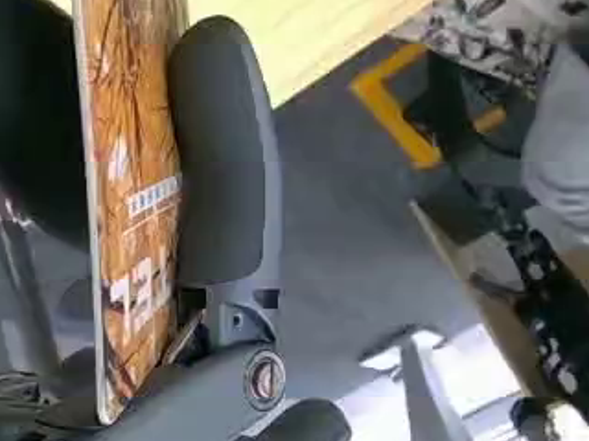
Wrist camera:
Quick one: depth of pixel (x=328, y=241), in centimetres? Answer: 269.5 centimetres from the camera.
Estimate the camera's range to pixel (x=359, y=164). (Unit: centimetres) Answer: Roughly 236.8 centimetres from the viewpoint.
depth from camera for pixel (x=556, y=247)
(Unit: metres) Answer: 2.086 metres, roughly.
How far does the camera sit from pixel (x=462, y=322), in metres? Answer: I'd say 4.004 metres.
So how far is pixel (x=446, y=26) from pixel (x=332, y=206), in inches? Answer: Around 61.2 inches.
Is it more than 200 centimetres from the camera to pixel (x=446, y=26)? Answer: No.
